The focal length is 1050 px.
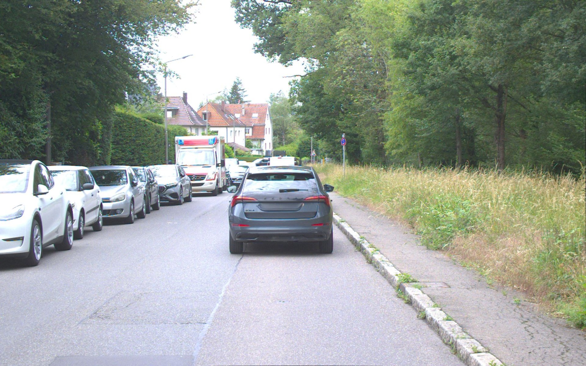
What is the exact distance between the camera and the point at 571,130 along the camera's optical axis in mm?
30125

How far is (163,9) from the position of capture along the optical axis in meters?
31.6

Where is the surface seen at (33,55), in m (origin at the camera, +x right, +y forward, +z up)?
(-6.79, 27.58, 3.25)

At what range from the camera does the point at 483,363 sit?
7437 mm

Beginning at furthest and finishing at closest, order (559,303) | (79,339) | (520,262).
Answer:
1. (520,262)
2. (559,303)
3. (79,339)

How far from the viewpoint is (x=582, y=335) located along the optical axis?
8.81 meters

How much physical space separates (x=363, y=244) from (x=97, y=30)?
15.4m

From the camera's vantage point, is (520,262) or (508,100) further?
(508,100)

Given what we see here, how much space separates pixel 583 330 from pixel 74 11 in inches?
780

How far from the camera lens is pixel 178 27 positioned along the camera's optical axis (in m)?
32.5

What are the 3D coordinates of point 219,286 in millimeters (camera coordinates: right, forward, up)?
(-874, 12856, -1312)

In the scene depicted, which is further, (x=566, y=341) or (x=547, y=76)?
(x=547, y=76)

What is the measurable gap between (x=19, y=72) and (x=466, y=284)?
17.1 m

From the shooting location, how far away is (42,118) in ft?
95.8

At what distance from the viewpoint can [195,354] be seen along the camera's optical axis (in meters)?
8.41

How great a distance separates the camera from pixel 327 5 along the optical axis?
65828 millimetres

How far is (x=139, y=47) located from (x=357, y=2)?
28.4 meters

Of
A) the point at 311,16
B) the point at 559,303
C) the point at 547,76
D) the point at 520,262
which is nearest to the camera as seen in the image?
the point at 559,303

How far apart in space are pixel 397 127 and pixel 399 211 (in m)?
27.9

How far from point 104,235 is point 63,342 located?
1341 cm

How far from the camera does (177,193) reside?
124ft

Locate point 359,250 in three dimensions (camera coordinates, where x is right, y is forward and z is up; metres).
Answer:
(1.21, 18.31, -1.24)

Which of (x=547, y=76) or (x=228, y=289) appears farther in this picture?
(x=547, y=76)
